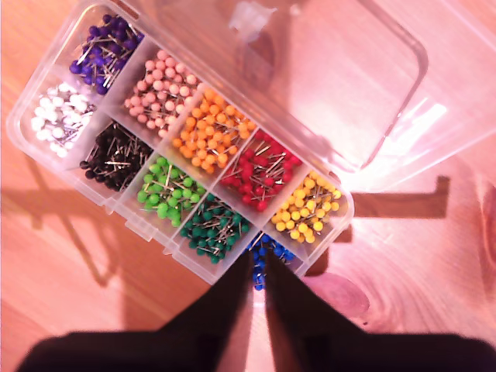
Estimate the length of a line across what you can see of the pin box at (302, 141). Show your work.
Physical span: about 19.4 cm
Endpoints: (12, 141), (475, 141)
Apparent span = 475 - 12 = 463 px
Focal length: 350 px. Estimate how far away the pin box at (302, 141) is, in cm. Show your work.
Depth = focal length * physical span / apparent span = 350 * 19.4 / 463 = 14.7 cm
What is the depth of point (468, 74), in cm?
14.0
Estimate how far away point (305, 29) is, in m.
0.138
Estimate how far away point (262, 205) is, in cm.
14.4
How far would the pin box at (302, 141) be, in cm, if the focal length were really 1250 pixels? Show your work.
Depth = focal length * physical span / apparent span = 1250 * 19.4 / 463 = 52.4 cm
